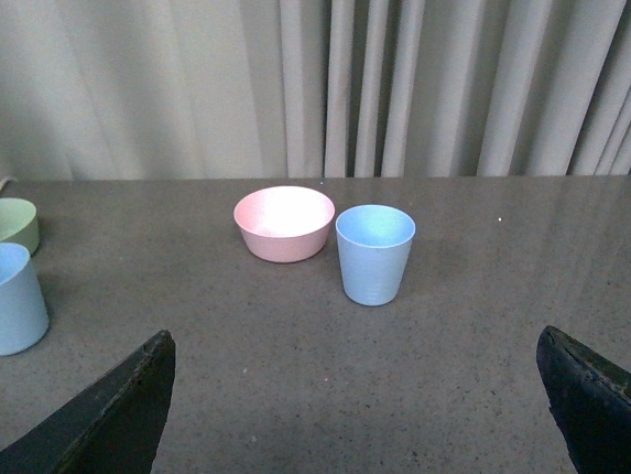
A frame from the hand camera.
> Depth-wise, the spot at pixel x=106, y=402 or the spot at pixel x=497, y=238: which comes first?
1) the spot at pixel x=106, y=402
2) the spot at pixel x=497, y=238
1
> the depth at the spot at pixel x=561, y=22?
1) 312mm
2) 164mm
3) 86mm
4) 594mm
4
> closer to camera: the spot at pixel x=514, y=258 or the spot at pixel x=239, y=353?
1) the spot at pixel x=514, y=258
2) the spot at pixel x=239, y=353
2
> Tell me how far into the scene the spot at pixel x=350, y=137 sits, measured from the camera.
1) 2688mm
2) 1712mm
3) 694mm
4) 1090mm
3
